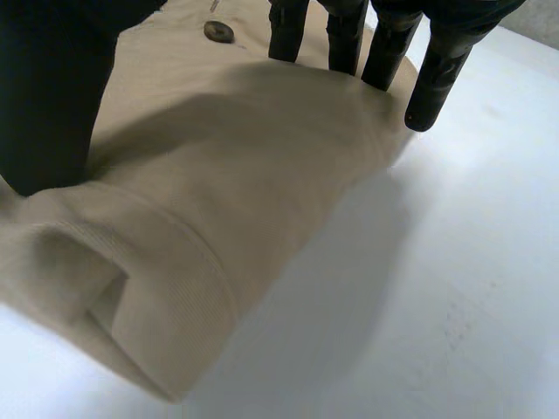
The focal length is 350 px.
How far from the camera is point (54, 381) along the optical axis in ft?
0.489

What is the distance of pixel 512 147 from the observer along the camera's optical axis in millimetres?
290

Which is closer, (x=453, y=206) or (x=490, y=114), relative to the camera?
(x=453, y=206)

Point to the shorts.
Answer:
(219, 183)

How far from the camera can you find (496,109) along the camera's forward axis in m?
0.324

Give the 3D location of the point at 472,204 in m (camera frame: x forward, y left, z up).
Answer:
(0.248, -0.142, 0.001)

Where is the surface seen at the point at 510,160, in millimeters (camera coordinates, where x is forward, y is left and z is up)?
(280, -192, 38)

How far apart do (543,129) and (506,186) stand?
0.335ft

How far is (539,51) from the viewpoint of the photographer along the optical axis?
1.514 feet

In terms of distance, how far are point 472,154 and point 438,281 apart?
12.9 centimetres

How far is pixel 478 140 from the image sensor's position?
0.291 meters

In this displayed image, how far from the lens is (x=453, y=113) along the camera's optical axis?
0.311m

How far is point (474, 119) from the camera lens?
0.309 m

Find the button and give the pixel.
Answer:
(219, 32)

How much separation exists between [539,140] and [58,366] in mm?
385

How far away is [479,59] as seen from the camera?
1.313 feet

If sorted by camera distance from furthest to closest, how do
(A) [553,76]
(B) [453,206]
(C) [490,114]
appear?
(A) [553,76] > (C) [490,114] > (B) [453,206]

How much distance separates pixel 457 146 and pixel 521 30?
38.9 cm
